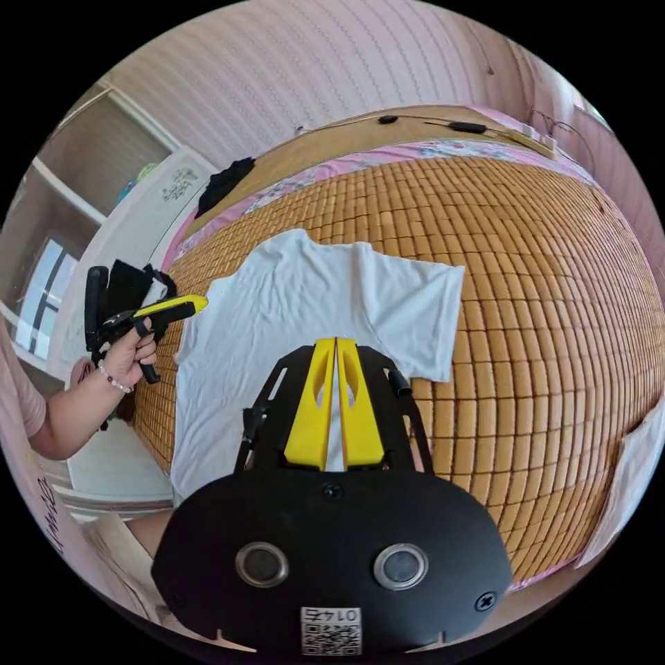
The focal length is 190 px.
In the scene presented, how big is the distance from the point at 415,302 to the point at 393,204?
0.23 metres

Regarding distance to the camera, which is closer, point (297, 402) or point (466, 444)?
point (297, 402)

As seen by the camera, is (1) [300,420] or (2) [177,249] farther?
(2) [177,249]

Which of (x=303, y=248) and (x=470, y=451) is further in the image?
(x=303, y=248)

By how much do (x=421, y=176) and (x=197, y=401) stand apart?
689 mm

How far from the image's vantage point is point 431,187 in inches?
11.75

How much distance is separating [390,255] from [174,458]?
61.5cm

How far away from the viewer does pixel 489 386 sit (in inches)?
6.65

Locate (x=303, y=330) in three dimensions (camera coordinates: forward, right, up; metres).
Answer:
(0.293, -0.043, 0.015)

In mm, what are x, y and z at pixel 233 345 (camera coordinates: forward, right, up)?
(344, -187, -11)

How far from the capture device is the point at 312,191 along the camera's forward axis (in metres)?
0.46

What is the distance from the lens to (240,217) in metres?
0.61

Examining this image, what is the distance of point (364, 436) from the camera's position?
0.209 feet

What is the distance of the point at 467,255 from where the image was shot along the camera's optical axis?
22.8cm

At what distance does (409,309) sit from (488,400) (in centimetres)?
14.7

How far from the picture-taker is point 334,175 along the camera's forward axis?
0.45 m

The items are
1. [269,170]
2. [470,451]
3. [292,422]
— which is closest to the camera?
[292,422]

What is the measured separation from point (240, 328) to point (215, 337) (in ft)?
0.26

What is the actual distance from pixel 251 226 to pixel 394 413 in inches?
25.91

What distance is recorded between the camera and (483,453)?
0.485 ft

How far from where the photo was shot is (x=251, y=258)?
1.329 ft

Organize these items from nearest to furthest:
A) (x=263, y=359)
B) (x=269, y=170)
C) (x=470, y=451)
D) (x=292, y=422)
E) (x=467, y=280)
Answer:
(x=292, y=422), (x=470, y=451), (x=467, y=280), (x=263, y=359), (x=269, y=170)

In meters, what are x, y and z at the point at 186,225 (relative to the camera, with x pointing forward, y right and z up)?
(1.009, -1.035, 0.816)
